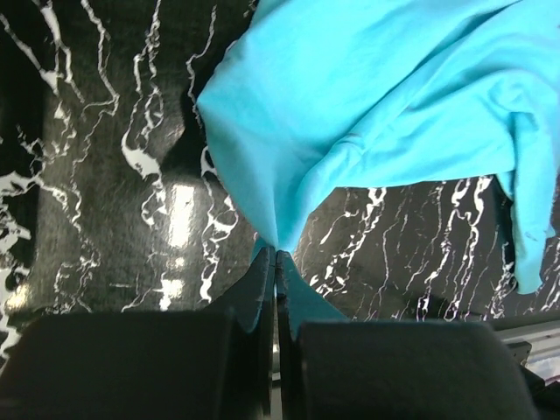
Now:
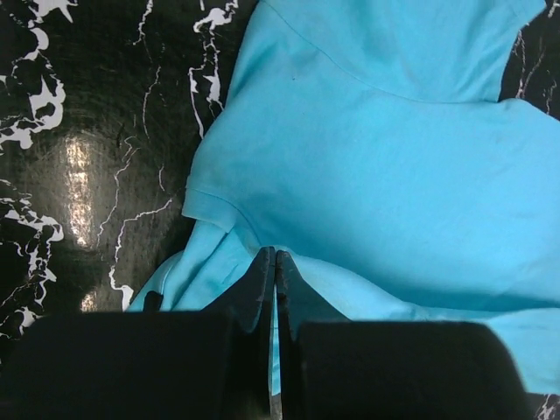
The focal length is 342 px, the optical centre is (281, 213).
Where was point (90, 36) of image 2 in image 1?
out of view
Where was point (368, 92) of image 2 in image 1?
out of view
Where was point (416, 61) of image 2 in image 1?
out of view
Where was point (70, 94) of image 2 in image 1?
out of view
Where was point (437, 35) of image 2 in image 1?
out of view
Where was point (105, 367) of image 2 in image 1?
on the gripper
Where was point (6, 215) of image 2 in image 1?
out of view
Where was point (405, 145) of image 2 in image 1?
out of view
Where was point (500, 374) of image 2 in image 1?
on the gripper
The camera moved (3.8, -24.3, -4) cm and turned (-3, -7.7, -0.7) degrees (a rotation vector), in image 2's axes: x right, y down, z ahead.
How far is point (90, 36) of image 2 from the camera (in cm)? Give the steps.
Same point in image 1: out of view, so can't triangulate
Depth ≈ 18.1 cm
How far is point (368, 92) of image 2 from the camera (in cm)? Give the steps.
Same point in image 1: out of view, so can't triangulate
Depth ≈ 24.2 cm
